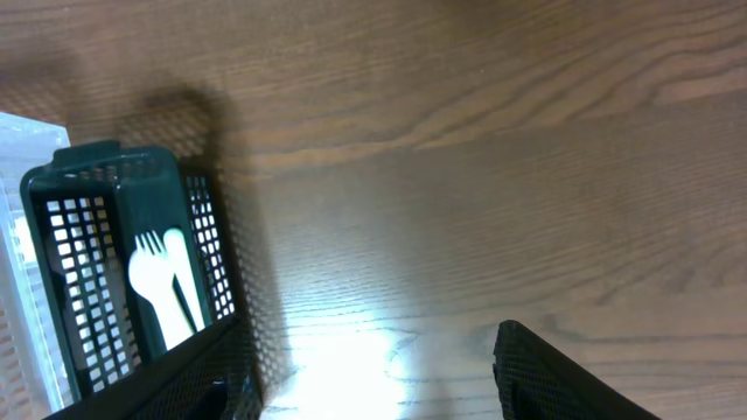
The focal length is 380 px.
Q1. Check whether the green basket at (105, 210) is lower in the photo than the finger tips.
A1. no

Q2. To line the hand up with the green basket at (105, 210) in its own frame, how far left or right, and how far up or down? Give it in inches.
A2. 10.1 inches left, then 3.2 inches down

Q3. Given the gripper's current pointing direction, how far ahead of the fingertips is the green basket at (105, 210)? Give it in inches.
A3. roughly 10.0 inches

